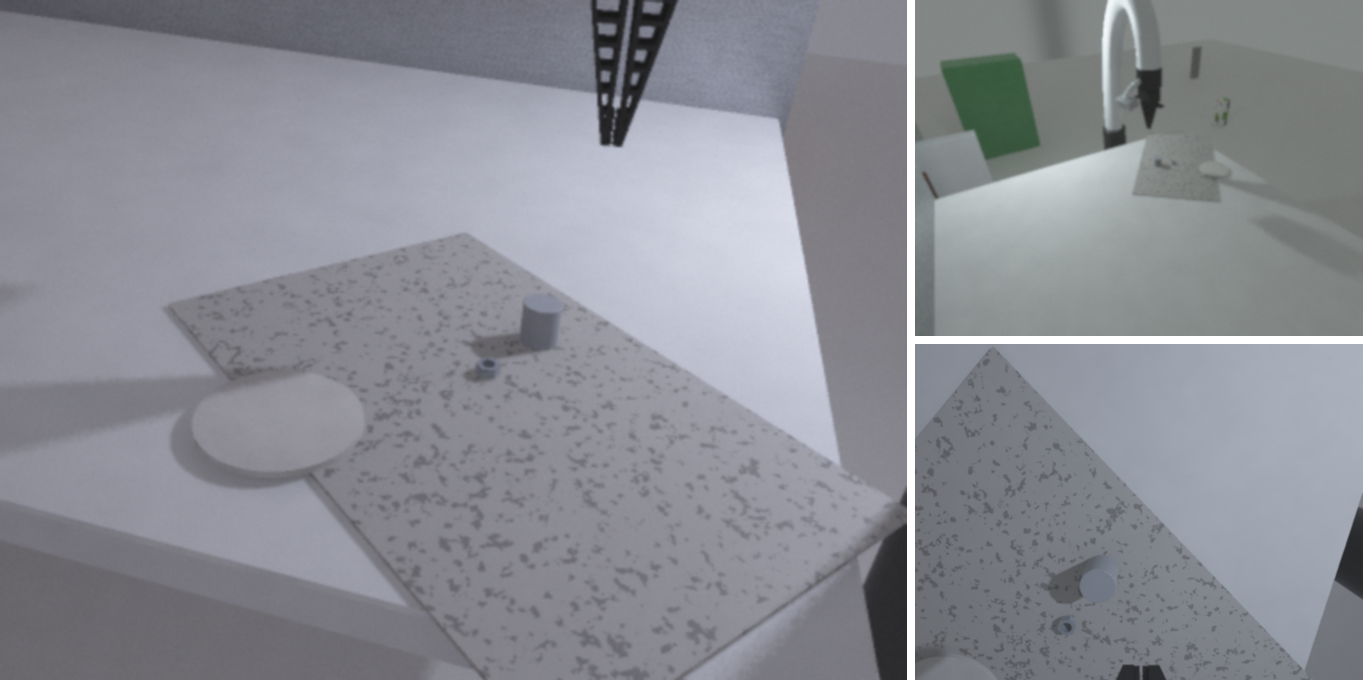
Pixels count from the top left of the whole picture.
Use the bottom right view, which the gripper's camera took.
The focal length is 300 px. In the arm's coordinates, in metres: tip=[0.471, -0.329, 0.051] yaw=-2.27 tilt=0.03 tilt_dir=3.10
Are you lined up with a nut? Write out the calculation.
Nut: pixel (1067, 629)
Where the gripper would land: (1136, 548)
Error right in the picture ~ -0.055 m
Error up in the picture ~ -0.065 m
Picture right, in the arm's axes = (cos(yaw), sin(yaw)) = (cos(-2.27), sin(-2.27)) = (-0.644, -0.765)
Picture up, in the arm's axes = (-sin(yaw), cos(yaw)) = (0.765, -0.644)
Move = error right * picture right + error up * picture up = -0.055 * (-0.644, -0.765) + (-0.065) * (0.765, -0.644) = (-0.014, 0.084) m
Target = tip + move = (0.471, -0.329) + (-0.014, 0.084) = (0.457, -0.245) m
Length of the move = sqrt((-0.014)**2 + 0.084**2) = 0.085 m
Lined up (within 0.02 m)? 0.085 >= 0.02, so no
